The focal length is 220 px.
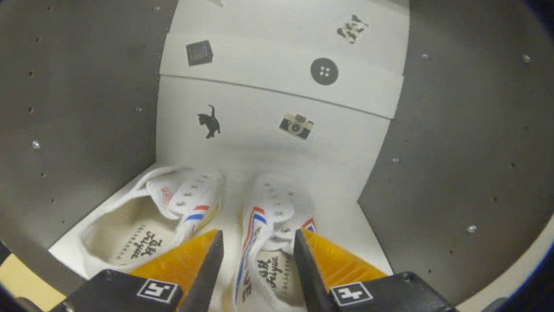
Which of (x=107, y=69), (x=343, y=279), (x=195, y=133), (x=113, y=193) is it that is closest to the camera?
(x=343, y=279)

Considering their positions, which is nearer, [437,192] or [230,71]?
[437,192]

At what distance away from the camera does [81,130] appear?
0.478ft

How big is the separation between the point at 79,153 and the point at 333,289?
0.239 m

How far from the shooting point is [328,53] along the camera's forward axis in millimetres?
256

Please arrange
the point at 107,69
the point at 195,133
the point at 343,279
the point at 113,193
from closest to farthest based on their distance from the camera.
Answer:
1. the point at 343,279
2. the point at 107,69
3. the point at 113,193
4. the point at 195,133

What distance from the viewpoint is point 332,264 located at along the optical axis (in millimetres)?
100

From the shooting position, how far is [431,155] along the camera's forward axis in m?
0.187

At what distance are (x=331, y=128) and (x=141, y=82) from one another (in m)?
0.266

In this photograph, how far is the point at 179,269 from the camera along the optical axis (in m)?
0.087

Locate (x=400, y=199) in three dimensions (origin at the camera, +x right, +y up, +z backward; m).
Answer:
(0.147, -0.058, -0.226)

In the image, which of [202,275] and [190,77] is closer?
[202,275]

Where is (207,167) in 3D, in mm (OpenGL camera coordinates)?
(-106, -19, -320)

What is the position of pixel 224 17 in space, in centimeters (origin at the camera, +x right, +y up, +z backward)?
(-6.7, 22.0, -23.6)

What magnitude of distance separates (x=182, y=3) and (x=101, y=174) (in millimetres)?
294

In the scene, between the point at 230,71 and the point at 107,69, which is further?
the point at 230,71

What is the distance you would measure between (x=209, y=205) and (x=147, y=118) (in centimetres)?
17.8

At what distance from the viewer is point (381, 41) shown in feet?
0.801

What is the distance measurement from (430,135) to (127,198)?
0.304 m

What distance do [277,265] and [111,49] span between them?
0.306 meters

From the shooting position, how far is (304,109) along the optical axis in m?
0.285

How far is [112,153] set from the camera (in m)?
0.206

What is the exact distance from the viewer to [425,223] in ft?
0.552
